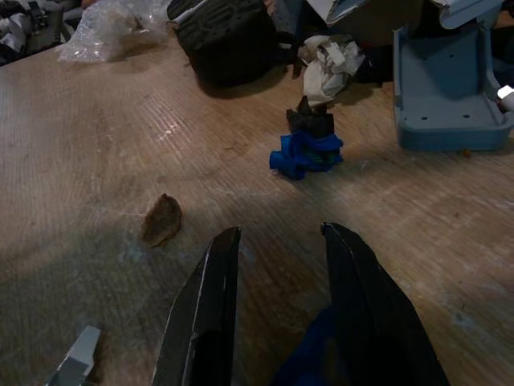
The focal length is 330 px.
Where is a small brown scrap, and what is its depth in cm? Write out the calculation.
Pixel: (163, 219)
Edge pixels: (147, 243), (177, 202)
Apparent size = sqrt((177 - 147)**2 + (243 - 202)**2) = 51 px
Physical size ~ 2.5 cm
Distance from the camera = focal length * physical size / apparent size = 330 * 2.5 / 51 = 16.2 cm
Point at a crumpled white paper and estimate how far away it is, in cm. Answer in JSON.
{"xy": [328, 66], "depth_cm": 18.9}
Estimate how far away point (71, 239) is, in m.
0.177
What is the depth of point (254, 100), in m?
0.233
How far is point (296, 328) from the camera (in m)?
0.112
